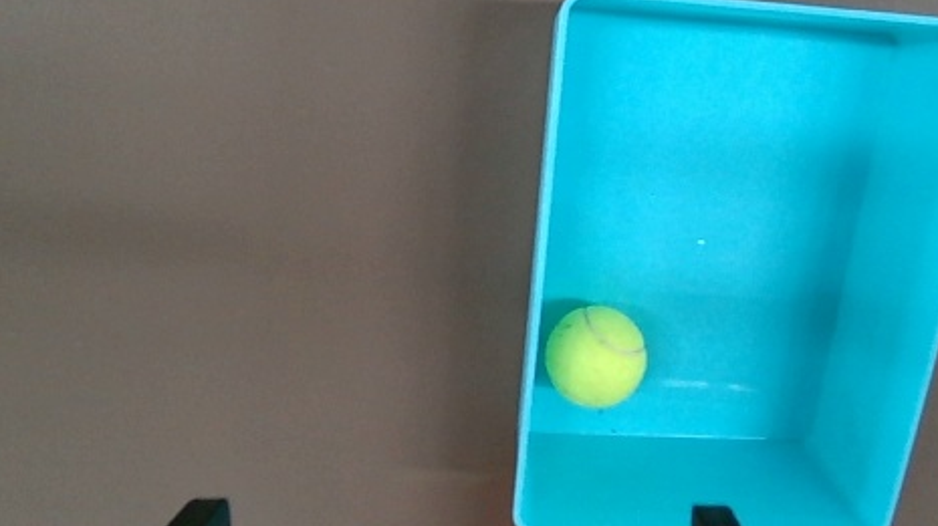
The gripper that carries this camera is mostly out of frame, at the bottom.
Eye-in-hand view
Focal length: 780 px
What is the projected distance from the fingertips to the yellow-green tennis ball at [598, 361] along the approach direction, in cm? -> 31.5
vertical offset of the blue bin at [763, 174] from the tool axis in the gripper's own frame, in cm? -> 6.1 up
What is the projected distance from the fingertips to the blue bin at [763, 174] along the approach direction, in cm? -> 35.9
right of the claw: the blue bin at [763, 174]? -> Yes
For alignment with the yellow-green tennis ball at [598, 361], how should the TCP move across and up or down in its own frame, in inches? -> 2.4 right, 2.1 down
